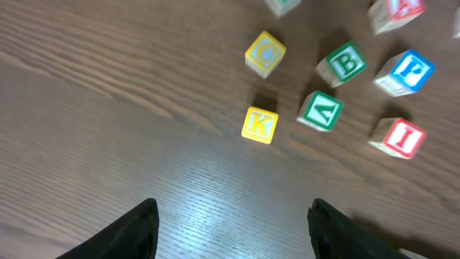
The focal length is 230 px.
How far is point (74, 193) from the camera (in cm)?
27.9
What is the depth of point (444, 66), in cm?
24.2
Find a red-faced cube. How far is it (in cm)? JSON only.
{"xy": [398, 137], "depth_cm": 21.8}
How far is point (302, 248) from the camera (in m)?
0.257
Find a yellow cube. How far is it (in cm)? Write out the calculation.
Position in the image: (266, 51)
Opposite edges: (252, 44), (277, 64)
Apparent size = √((277 - 252)² + (64 - 44)²) = 32 px
Actual size ≈ 3.2 cm
Depth = focal length × actual size / apparent size = 230 × 3.2 / 32 = 23.0 cm
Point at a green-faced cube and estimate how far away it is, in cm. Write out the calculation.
Position in the image: (321, 107)
Opposite edges: (313, 127), (327, 95)
Apparent size = √((327 - 313)² + (127 - 95)²) = 35 px
Actual size ≈ 3.4 cm
Depth = focal length × actual size / apparent size = 230 × 3.4 / 35 = 22.3 cm
